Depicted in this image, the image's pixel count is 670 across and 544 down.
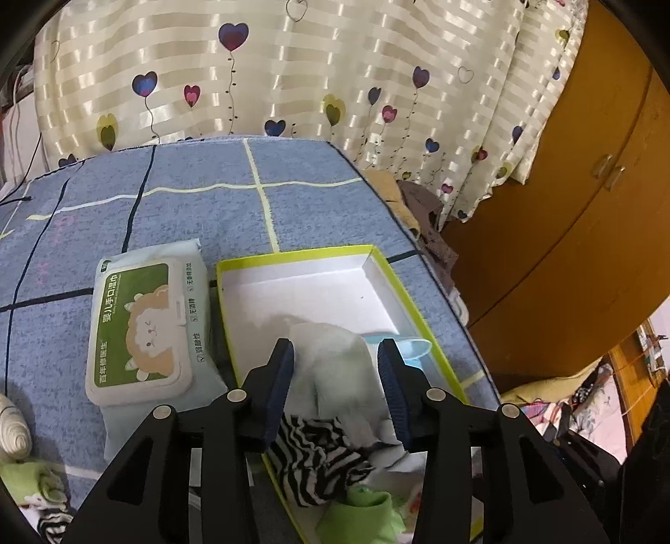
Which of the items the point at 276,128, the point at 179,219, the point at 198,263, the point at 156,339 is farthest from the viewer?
the point at 276,128

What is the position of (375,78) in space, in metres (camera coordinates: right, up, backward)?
(0.089, 0.425, -0.410)

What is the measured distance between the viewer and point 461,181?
2.415 feet

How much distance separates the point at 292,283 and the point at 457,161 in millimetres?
731

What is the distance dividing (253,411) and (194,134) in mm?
522

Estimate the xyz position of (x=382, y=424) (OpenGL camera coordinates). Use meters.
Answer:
(0.029, -0.085, -0.132)

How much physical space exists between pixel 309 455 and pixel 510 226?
3.038 ft

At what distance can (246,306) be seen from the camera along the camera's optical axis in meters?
0.21

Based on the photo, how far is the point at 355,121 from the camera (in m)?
0.50

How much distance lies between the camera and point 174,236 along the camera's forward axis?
22.9 cm

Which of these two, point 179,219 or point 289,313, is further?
point 179,219

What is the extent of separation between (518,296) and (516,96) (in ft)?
2.21

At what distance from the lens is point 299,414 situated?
0.13 metres

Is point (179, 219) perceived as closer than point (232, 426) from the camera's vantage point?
No

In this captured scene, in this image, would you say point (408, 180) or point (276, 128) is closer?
point (276, 128)

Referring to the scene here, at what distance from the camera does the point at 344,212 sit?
0.32 m

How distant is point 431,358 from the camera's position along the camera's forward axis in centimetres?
20.1

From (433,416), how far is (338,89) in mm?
591

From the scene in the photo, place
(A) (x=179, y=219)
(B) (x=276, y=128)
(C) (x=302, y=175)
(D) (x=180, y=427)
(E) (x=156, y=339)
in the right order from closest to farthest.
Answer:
(D) (x=180, y=427), (E) (x=156, y=339), (A) (x=179, y=219), (C) (x=302, y=175), (B) (x=276, y=128)

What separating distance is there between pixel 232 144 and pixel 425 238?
0.56m

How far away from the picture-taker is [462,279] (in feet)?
3.16

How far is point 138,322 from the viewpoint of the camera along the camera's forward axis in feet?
0.35

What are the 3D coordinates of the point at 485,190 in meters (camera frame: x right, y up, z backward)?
(0.503, 0.299, -0.703)
